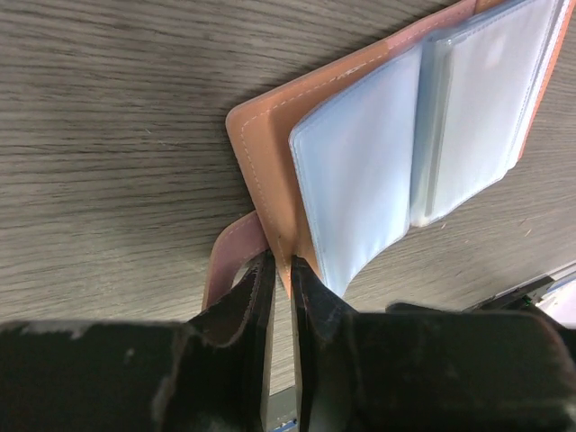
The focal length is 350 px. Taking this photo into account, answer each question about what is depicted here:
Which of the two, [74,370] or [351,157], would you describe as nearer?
[74,370]

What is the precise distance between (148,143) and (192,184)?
0.064 ft

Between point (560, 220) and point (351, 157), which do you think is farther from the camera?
point (560, 220)

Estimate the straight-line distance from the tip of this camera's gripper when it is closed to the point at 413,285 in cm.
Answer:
14.3

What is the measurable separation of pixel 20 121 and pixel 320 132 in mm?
77

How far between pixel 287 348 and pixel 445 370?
19.0cm

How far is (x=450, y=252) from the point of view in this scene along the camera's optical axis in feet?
0.831

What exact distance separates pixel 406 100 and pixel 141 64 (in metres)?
0.088

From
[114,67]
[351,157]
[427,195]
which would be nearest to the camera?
[114,67]

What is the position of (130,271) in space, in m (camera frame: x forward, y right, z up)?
(0.119, -0.054, -0.018)

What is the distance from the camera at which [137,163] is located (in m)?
0.098

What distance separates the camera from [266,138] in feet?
0.361

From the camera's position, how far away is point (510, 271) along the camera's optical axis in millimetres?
366

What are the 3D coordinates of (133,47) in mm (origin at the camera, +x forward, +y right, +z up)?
(82, -36, 40)

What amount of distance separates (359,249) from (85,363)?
0.136m

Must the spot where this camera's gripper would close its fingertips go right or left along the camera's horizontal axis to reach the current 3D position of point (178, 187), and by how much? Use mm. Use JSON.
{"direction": "left", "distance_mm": 31}

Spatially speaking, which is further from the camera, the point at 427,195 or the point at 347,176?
the point at 427,195

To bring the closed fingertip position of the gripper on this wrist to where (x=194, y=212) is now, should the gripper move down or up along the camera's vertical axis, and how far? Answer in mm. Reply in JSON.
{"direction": "up", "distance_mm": 20}

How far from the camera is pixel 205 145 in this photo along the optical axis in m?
0.106

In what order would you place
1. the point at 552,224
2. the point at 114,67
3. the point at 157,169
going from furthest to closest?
the point at 552,224 → the point at 157,169 → the point at 114,67

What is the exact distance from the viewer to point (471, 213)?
0.232 metres

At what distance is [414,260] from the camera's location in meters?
0.230

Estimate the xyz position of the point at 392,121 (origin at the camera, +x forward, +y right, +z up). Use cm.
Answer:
(12.7, 3.7, 3.5)

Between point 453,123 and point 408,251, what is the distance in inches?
3.77

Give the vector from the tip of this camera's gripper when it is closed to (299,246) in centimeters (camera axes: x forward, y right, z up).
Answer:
(-0.6, 0.7, 0.7)

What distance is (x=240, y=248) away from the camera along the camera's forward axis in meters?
0.133

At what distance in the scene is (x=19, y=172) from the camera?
84 millimetres
